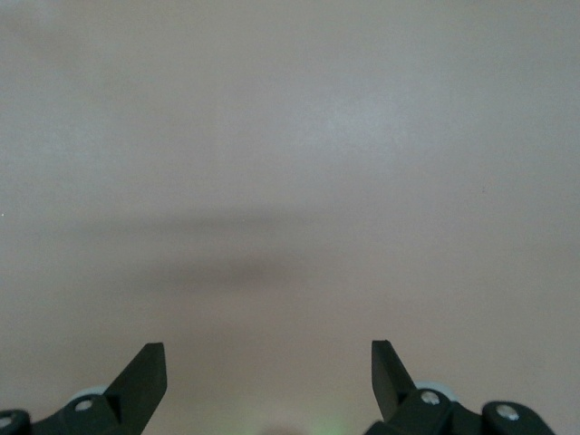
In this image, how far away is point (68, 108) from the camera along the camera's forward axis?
24.16 inches

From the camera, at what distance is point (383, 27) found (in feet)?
1.897

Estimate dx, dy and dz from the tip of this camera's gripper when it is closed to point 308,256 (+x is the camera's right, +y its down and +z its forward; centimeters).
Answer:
(4.1, 0.8, 48.0)

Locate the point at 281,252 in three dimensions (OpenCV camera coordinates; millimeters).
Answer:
(-20, 61, 644)

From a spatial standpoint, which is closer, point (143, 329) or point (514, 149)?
point (514, 149)

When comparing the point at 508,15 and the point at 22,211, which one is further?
the point at 22,211

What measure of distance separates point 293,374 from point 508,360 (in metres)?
0.414

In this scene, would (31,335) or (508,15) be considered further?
(31,335)

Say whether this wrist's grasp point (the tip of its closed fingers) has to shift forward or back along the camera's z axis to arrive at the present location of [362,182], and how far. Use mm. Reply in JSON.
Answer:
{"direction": "forward", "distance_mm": 456}

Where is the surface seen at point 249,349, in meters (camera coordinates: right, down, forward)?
(-0.082, 0.251, 0.673)

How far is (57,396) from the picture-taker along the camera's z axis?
694 millimetres

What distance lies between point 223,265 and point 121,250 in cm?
19.2

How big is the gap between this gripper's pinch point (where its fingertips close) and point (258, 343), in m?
0.540

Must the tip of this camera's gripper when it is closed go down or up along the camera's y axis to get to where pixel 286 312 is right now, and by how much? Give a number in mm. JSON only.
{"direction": "down", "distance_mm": 116}

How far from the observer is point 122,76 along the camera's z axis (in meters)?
0.603

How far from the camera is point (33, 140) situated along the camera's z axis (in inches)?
24.62

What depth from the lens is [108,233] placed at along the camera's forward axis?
0.648 meters

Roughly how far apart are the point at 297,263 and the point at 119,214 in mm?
340

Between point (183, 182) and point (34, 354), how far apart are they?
1.513 ft

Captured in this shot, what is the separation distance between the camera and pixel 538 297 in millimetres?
644

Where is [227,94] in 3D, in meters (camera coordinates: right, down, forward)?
(-0.113, -0.214, 0.603)

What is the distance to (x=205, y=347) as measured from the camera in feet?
2.212

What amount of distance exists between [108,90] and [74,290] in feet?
1.245

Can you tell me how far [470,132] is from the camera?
0.600 meters

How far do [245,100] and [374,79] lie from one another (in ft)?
0.734
